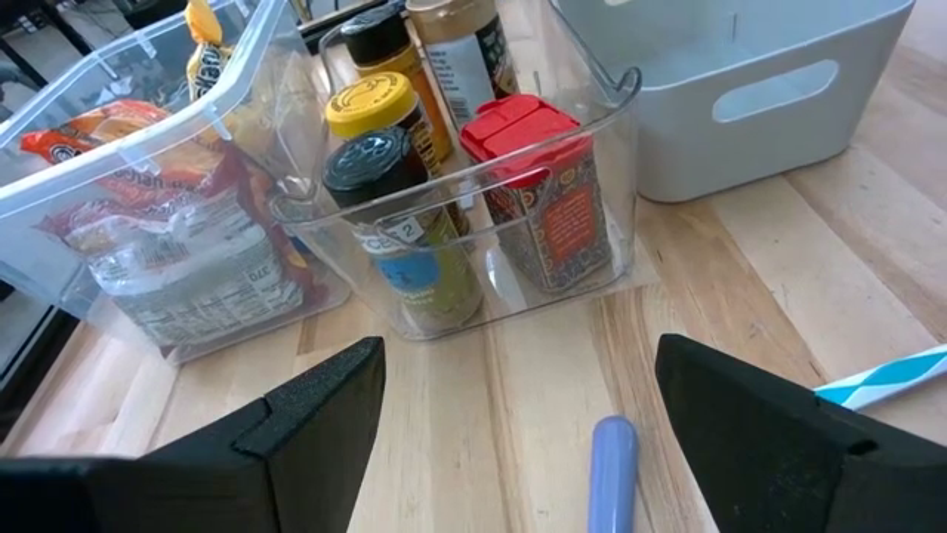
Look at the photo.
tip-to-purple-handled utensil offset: Right 4.3 cm / down 8.1 cm / forward 5.2 cm
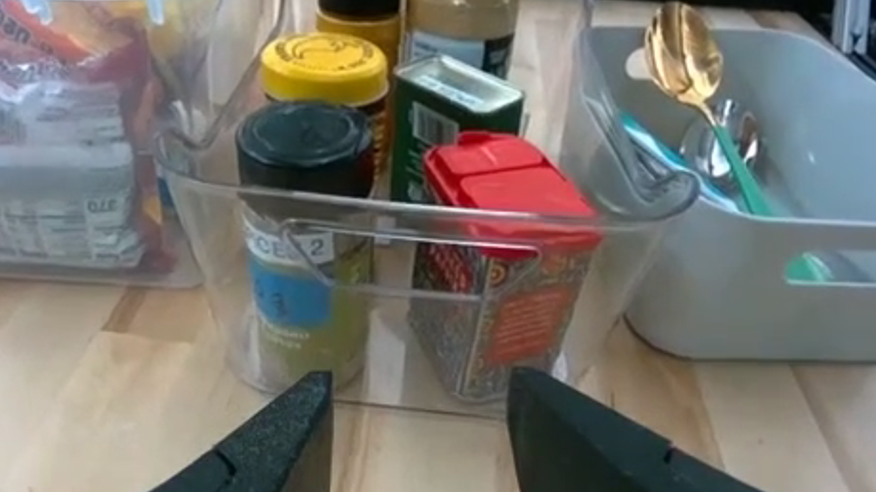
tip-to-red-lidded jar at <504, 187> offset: Right 3.7 cm / up 1.5 cm / forward 11.5 cm
